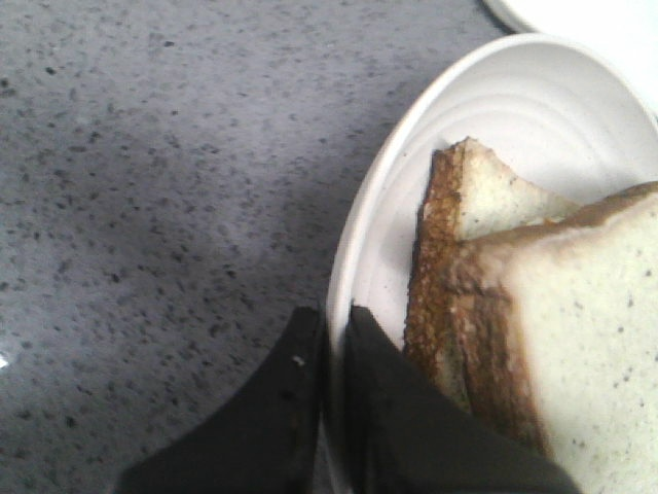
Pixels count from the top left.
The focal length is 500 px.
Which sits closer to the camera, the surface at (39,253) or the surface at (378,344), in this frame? The surface at (378,344).
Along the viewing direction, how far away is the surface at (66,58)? Around 14.4 centimeters.
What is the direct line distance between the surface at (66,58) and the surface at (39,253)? Around 5.5 centimeters.
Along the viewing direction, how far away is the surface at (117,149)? Around 14.8 centimeters.
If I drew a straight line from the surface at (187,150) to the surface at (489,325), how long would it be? Around 10.4 centimeters.
